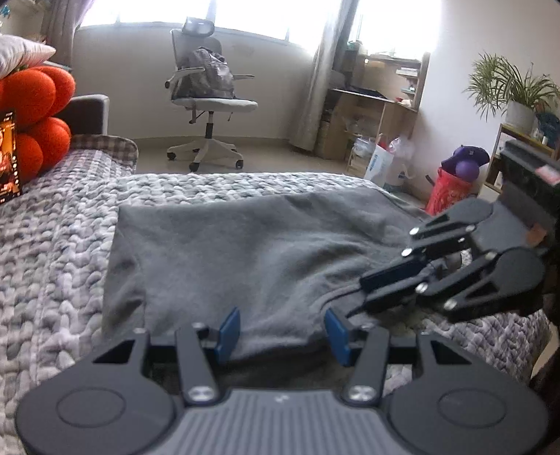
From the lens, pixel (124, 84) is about 174 cm away.
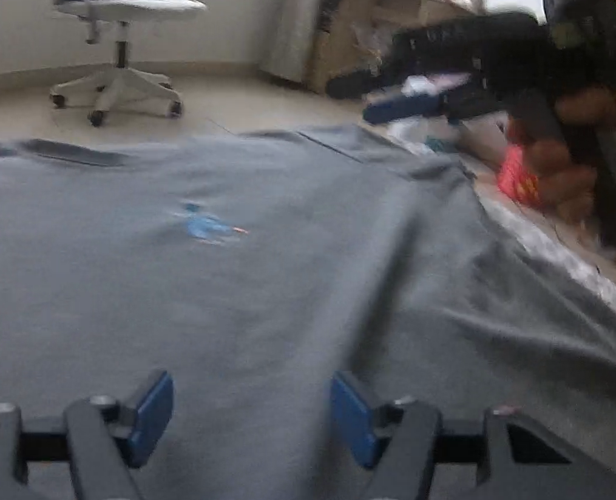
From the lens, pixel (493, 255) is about 32 cm away.
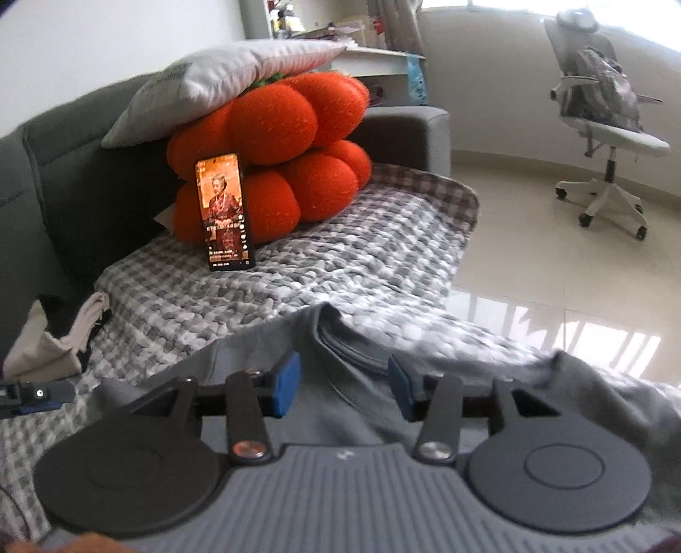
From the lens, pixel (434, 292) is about 41 cm away.
